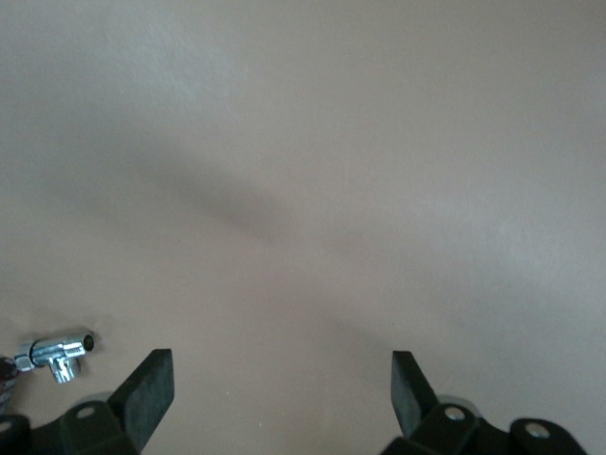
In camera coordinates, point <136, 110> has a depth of 29.1 centimeters.
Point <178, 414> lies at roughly 33.7 centimeters from the camera.
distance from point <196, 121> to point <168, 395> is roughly 20.9 centimeters
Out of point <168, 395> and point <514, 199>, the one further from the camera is point <514, 199>.
